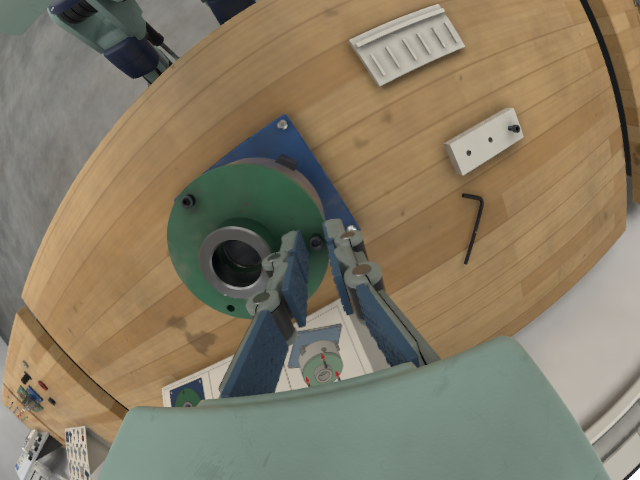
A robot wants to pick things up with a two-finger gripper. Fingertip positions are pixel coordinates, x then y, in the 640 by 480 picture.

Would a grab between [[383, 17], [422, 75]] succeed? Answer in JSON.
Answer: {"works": true}

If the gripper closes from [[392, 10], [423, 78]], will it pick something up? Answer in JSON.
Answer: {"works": true}

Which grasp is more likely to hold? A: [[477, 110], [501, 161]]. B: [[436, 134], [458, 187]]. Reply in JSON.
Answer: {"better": "A", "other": "off_balance"}

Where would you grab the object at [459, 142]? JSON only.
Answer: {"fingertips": [[474, 115], [492, 162]]}

